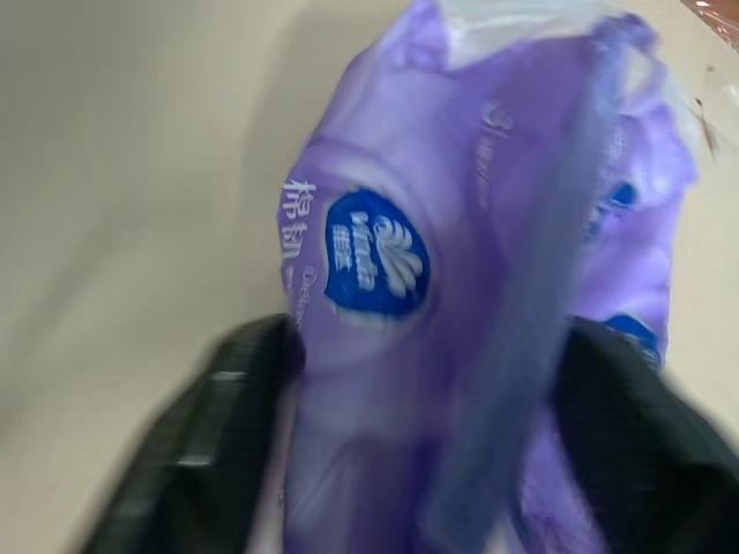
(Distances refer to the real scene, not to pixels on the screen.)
Distance from the spot at [516, 36] to the spot at [561, 278]?
Answer: 8.1 cm
Distance from the spot at [95, 351] to the spot at [471, 85]?
Answer: 10.6 cm
Distance from the spot at [202, 296] to the spot at [431, 25]?
Answer: 9.3 cm
How far does the spot at [202, 296] lie from the point of view of this shot?
Answer: 10.3 cm
How far from the camera would you say the spot at [431, 25] is?
Answer: 12.2 cm
Which of these two is further from the camera: the spot at [471, 85], the spot at [335, 307]?
Answer: The spot at [471, 85]
Of the two, the spot at [516, 36] and the spot at [561, 278], which is closest to the camera?
Answer: The spot at [561, 278]
